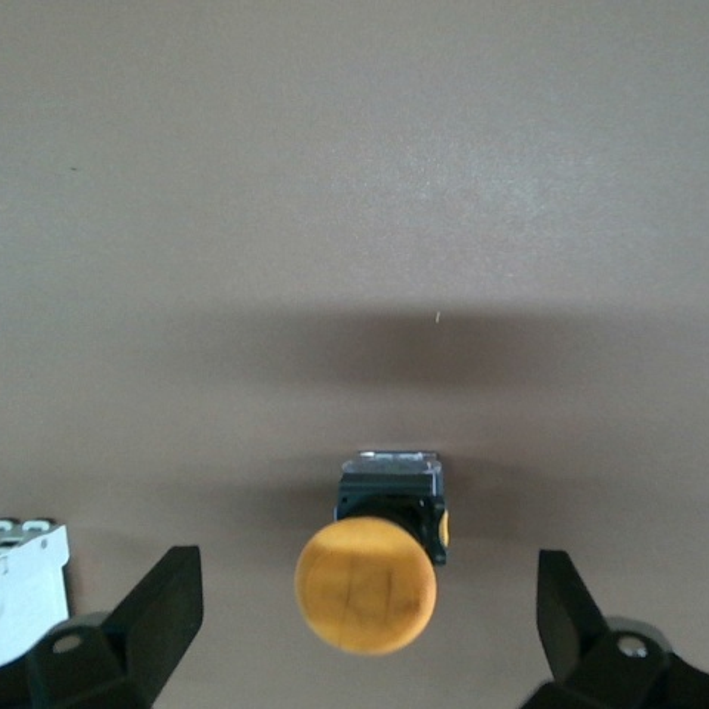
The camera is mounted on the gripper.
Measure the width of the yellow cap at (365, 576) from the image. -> 37 millimeters
